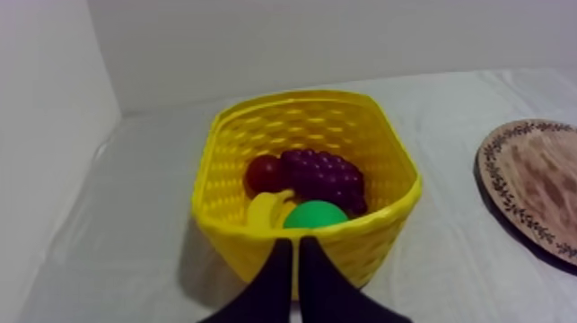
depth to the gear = gear not visible
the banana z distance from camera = 14.4 inches
